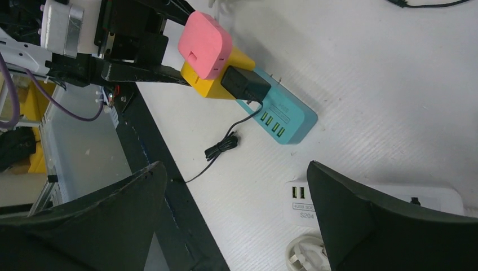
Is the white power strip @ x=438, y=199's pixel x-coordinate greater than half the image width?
yes

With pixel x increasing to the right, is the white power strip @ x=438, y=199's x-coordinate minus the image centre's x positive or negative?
positive

